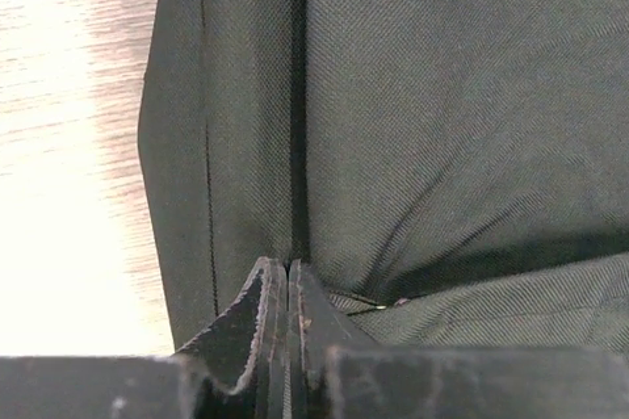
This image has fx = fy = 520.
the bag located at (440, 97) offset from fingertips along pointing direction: 5cm
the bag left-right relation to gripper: right
